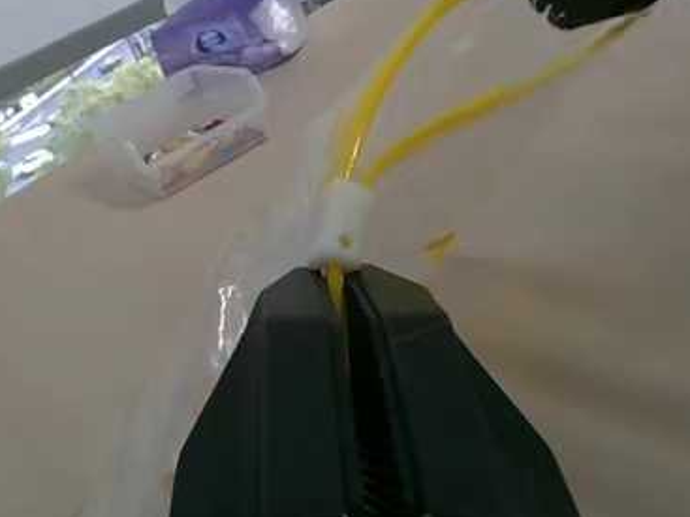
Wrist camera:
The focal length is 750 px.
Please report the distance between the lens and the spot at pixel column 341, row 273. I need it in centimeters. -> 9.2 cm
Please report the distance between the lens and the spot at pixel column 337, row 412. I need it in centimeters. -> 6.8 cm
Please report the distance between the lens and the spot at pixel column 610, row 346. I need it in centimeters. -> 22.4 cm
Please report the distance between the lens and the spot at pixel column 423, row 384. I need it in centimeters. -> 7.0 cm
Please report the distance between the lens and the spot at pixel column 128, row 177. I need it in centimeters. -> 45.3 cm
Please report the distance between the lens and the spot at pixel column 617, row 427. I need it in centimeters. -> 20.0 cm
